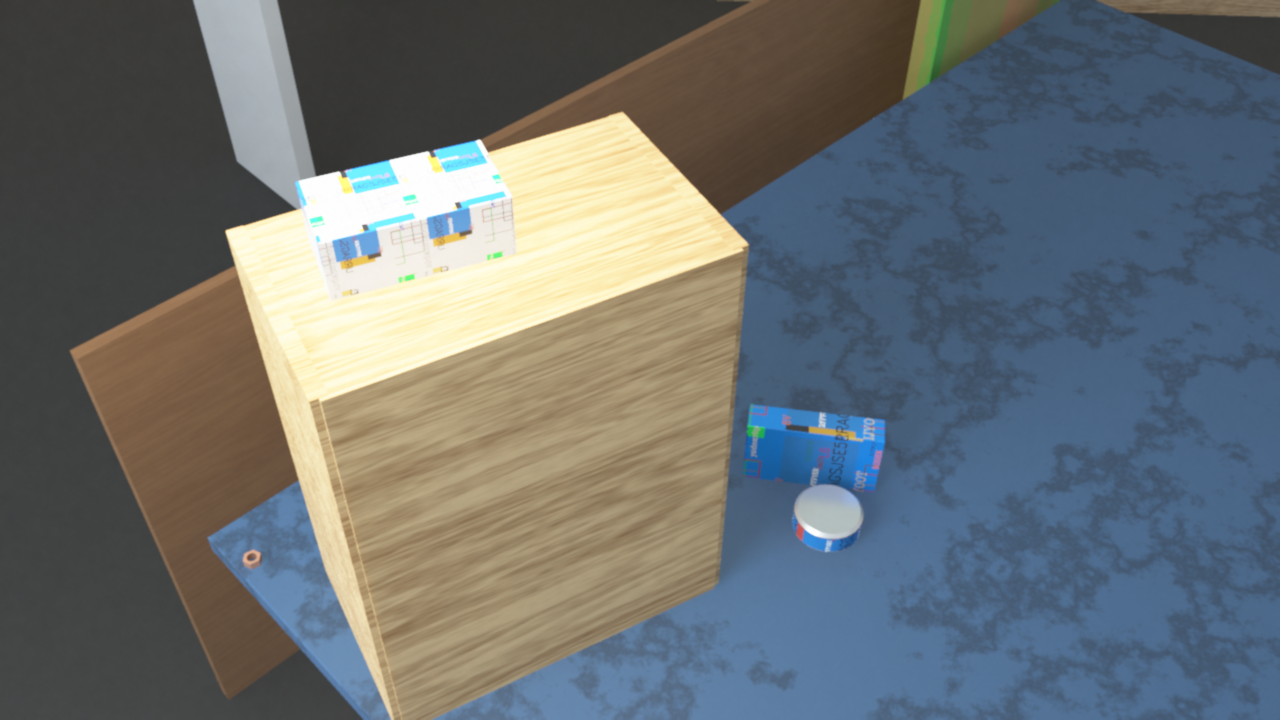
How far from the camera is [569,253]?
3.599 ft

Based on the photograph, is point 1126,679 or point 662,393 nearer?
point 662,393

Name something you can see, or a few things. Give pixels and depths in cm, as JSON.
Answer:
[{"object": "box", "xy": [407, 219], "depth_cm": 102.7}]

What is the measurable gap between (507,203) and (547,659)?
578 millimetres

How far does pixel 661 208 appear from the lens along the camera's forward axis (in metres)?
1.144

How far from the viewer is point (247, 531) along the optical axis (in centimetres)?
152.6

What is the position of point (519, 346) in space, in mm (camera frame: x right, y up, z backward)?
(-102, 11, -1038)

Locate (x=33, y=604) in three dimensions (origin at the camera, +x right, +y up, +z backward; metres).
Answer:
(-1.091, -0.440, -2.208)

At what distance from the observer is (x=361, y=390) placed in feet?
3.218

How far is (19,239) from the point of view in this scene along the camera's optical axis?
293.7 cm

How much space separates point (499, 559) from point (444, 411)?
0.235m

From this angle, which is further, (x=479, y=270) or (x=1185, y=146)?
(x=1185, y=146)

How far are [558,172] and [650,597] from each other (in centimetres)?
51.6

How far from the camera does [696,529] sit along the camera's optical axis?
1.366m

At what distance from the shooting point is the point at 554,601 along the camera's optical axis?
51.85 inches

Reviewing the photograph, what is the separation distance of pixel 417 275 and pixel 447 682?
48.7 centimetres

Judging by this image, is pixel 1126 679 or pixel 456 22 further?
pixel 456 22

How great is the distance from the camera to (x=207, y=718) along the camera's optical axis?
2051 millimetres
